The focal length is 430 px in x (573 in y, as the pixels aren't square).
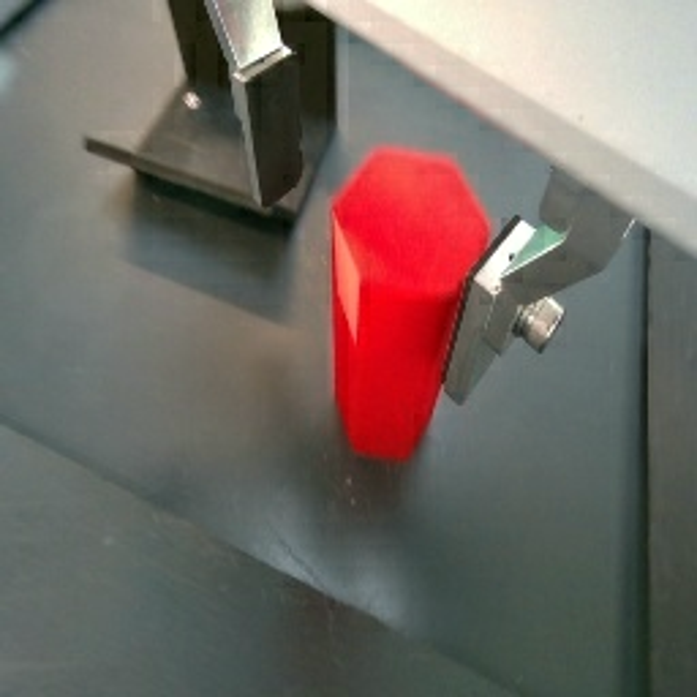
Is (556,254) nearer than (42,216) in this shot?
Yes

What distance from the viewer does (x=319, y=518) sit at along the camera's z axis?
19.7 cm

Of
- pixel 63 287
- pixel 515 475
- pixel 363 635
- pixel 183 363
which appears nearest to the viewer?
pixel 363 635

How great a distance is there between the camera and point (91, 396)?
0.221 metres

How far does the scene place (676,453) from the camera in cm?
19.1

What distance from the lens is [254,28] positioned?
0.123 metres

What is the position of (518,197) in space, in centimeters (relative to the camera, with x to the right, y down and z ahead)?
(11.6, -7.4, 27.6)

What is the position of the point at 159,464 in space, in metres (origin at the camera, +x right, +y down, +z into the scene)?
(-0.089, 0.043, 0.207)

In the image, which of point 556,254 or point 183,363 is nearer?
point 556,254

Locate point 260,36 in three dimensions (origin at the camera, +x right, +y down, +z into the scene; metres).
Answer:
(-0.024, -0.069, 0.124)

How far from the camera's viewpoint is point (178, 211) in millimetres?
272

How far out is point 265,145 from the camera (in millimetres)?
139

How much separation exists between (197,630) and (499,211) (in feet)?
0.790

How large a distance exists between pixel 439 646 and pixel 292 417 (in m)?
0.102

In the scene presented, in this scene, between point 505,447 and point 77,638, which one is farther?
point 505,447

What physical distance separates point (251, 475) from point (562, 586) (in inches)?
5.72

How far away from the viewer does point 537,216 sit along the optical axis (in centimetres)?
27.0

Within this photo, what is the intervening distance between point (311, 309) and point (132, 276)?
10.9cm

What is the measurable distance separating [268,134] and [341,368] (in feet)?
0.257

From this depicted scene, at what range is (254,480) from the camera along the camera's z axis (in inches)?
8.02

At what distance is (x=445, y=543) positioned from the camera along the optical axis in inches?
7.58

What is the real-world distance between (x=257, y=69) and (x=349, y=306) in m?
0.061

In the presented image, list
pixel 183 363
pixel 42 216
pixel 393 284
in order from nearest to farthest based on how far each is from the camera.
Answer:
pixel 393 284
pixel 183 363
pixel 42 216
